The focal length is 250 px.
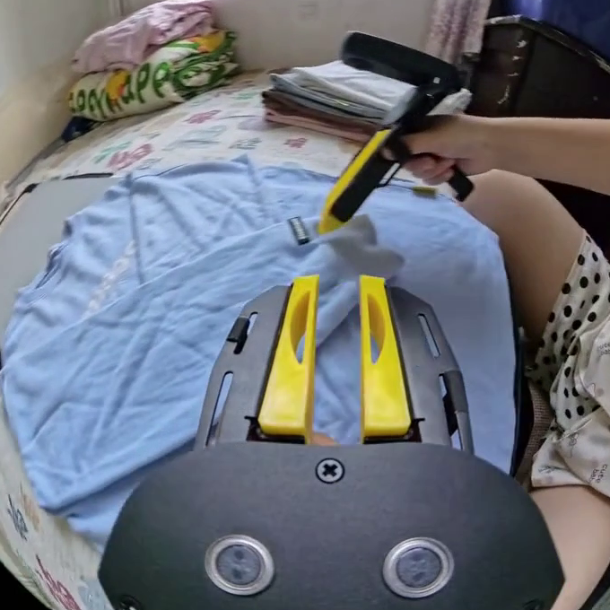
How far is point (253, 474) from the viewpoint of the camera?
0.050 meters

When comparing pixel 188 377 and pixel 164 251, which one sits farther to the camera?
pixel 164 251

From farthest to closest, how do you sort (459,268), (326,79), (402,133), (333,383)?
(326,79) > (459,268) > (333,383) > (402,133)

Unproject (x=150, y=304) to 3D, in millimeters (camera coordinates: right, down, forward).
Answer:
(-219, 5, 324)

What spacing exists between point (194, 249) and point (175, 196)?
16.8 cm

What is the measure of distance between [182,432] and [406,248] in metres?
0.375

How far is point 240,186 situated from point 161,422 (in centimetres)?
40.1

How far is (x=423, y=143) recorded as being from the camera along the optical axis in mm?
187

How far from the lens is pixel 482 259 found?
1.036 ft

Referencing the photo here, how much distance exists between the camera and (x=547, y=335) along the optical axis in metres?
0.313

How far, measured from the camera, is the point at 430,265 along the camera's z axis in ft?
1.052

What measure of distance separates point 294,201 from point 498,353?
38.2 centimetres

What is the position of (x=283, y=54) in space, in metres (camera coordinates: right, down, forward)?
(-0.198, -1.548, 1.077)

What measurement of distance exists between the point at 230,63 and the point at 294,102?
1.195 m

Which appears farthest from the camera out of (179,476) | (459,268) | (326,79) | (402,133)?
(326,79)

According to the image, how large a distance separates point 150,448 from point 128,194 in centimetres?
53.6

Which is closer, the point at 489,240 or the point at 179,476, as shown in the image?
the point at 179,476

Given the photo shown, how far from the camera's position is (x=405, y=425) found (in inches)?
2.46

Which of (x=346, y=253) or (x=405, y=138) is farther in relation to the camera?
(x=346, y=253)

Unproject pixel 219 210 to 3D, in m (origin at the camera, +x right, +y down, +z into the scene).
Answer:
(-0.151, -0.158, 0.402)

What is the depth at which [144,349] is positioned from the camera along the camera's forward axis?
11.70 inches

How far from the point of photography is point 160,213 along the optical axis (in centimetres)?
41.9
